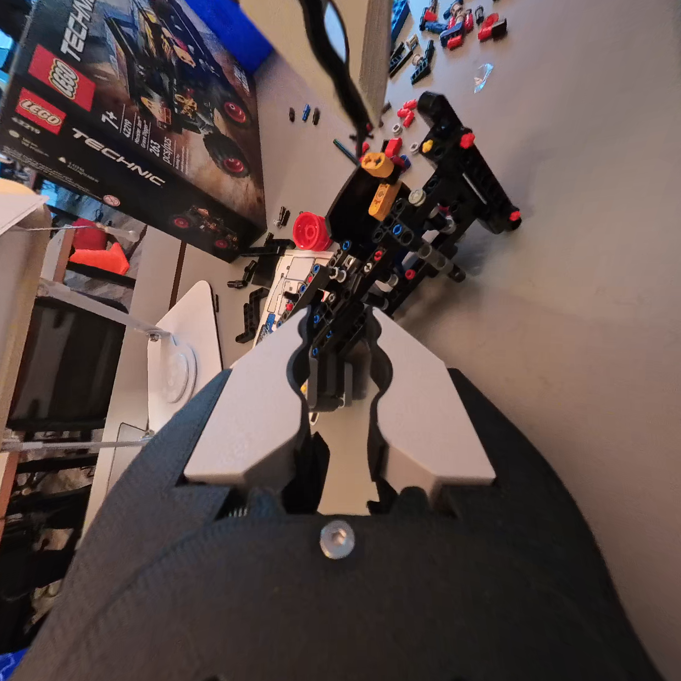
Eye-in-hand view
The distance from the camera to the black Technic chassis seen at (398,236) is 136 mm.
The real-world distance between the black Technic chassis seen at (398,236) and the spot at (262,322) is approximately 190 mm.
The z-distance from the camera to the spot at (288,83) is 345 mm.
